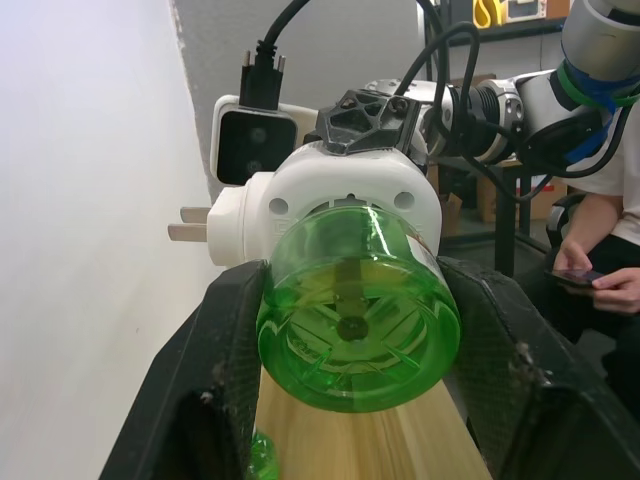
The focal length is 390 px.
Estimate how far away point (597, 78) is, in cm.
25.1
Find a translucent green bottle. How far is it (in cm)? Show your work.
Position in the image: (358, 320)
Opposite edges: (358, 206), (358, 411)
Span in the image = 411 - 206 = 205 px
Actual span ≈ 4.7 cm
Distance from the camera = focal length · actual span / span in the image = 390 · 4.7 / 205 = 8.9 cm
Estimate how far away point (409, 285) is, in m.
0.08
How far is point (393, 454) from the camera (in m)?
0.30
